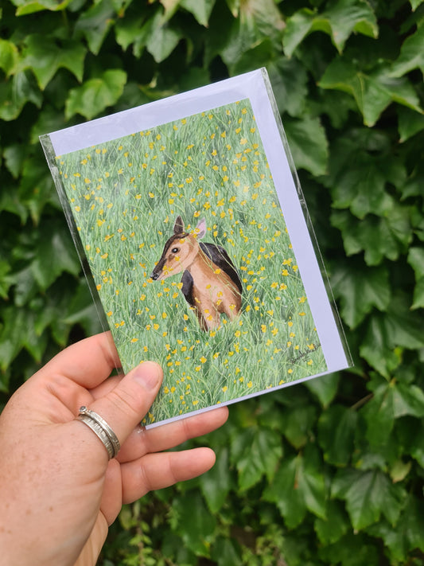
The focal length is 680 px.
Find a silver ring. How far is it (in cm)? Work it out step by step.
Position in the image: (100, 430)
Edges: (80, 407), (118, 451)
Apparent size = sqrt((118 - 80)^2 + (451 - 407)^2) = 58 px
Physical size ≈ 2.5 cm
Depth = focal length * physical size / apparent size = 680 * 2.5 / 58 = 29.3 cm
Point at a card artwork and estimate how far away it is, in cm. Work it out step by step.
Position in the image: (199, 244)
Edges: (139, 108), (261, 392)
Apparent size = sqrt((261 - 139)^2 + (392 - 108)^2) = 309 px
Physical size ≈ 13.9 cm
Depth = focal length * physical size / apparent size = 680 * 13.9 / 309 = 30.6 cm
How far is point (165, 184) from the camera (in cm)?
30.6
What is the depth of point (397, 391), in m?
0.380
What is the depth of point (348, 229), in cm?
36.0
